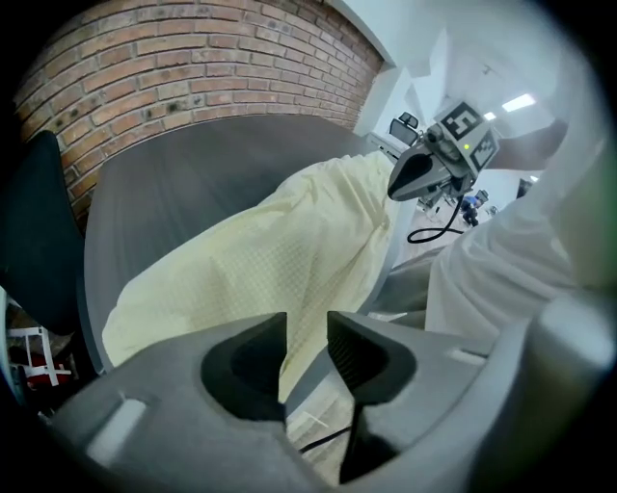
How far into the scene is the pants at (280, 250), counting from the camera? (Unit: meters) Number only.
0.192
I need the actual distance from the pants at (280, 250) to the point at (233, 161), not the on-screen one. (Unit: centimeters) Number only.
26.5
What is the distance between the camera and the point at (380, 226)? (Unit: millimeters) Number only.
292
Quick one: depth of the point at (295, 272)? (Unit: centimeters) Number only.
18.5
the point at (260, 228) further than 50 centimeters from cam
no
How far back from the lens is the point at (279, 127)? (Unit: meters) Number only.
0.499
